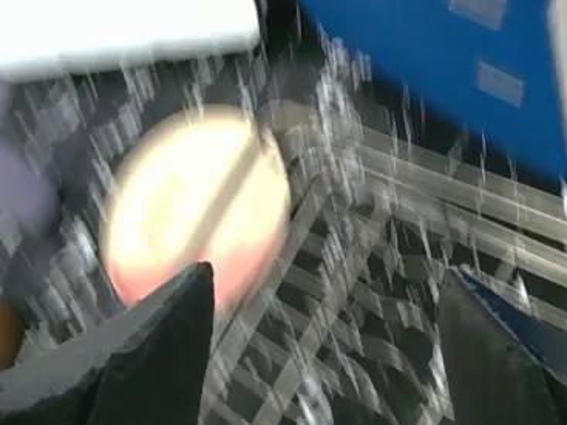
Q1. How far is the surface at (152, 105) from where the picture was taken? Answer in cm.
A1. 68.0

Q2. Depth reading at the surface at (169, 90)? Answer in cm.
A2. 67.7

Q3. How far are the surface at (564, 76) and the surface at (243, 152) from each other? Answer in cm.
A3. 32.4

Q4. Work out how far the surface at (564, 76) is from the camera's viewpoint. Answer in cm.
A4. 33.4

